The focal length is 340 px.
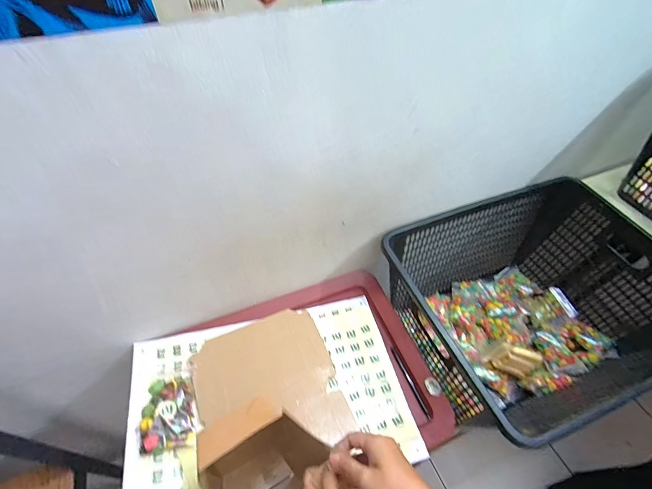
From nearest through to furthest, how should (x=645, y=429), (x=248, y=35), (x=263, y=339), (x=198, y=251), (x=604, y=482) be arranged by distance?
(x=248, y=35) → (x=198, y=251) → (x=263, y=339) → (x=604, y=482) → (x=645, y=429)

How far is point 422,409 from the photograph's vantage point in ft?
2.06

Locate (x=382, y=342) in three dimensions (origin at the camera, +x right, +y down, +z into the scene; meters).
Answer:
(0.118, 0.203, 0.706)

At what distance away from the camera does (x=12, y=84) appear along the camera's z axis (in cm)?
30.8

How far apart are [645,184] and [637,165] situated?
45mm

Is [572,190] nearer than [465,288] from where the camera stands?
Yes

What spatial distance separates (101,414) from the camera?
0.83m

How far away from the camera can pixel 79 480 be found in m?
0.70

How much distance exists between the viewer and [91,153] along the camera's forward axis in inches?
14.78

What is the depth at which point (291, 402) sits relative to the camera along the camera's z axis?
626mm

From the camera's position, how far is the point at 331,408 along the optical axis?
621 mm

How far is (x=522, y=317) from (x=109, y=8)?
39.64 inches

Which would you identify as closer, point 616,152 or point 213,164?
point 213,164

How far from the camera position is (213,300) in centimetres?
66.6

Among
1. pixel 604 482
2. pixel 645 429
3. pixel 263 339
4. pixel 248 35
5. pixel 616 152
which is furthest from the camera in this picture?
pixel 645 429

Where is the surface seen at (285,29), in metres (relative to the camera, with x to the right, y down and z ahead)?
(-0.043, -0.226, 0.357)

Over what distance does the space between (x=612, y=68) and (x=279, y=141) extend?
0.65 metres

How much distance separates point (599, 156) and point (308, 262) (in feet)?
2.51

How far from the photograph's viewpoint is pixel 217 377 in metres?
0.65

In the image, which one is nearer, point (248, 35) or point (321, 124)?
point (248, 35)

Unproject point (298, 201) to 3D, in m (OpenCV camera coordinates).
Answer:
(-0.045, -0.071, 0.558)

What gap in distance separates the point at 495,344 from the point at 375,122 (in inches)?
24.78

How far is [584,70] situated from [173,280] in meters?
0.83
